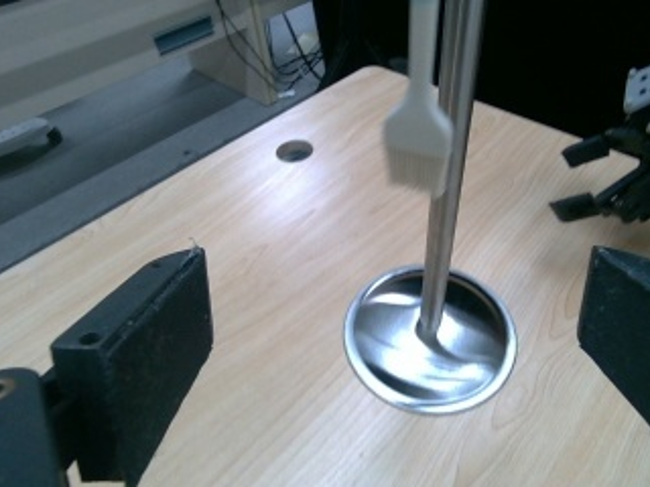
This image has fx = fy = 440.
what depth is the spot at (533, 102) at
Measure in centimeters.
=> 97.7 cm
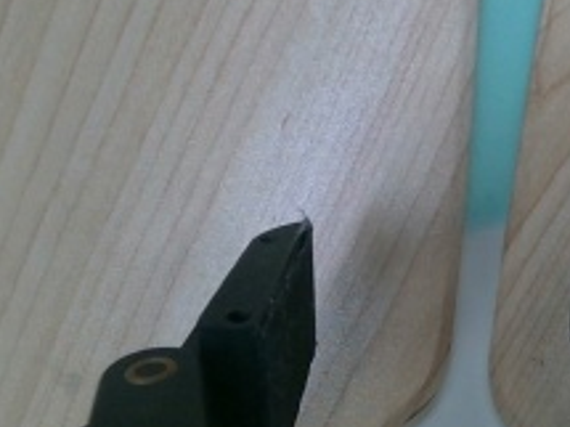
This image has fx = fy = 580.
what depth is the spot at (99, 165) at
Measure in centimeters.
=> 14.8 cm
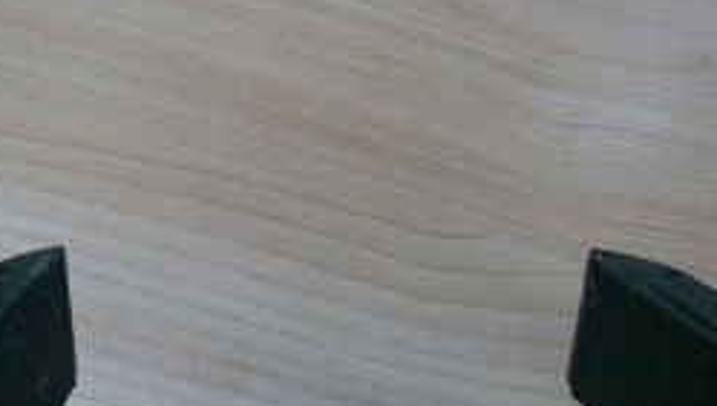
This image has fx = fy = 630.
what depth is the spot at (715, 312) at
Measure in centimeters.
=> 7.7 cm
